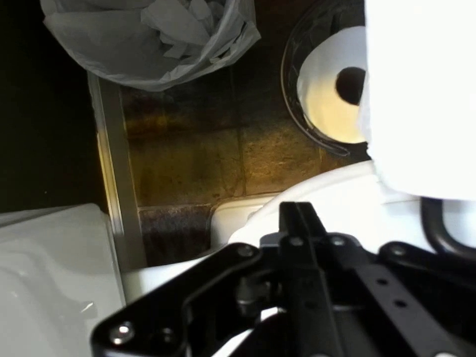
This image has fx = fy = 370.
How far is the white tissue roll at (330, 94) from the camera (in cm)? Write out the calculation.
Actual size ≈ 12.2 cm
Endpoints: (330, 137), (332, 35)
Size in pixels = √((332 − 330)² + (137 − 35)²) = 102 px
Depth = focal length × actual size / size in pixels = 370 × 12.2 / 102 = 44.3 cm
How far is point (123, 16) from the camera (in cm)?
58.9
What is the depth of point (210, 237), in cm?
77.4
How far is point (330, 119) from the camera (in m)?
0.442
